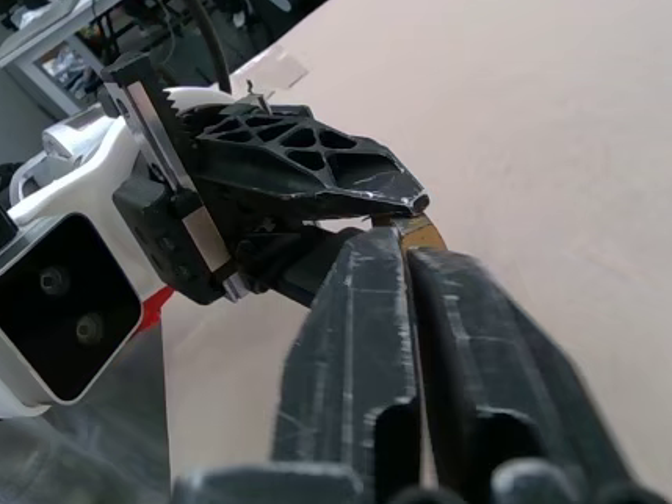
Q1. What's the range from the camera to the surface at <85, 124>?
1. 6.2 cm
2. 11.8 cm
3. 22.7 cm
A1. 3

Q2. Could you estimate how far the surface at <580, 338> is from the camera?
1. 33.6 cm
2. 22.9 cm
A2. 2

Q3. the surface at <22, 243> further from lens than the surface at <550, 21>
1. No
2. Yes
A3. 1

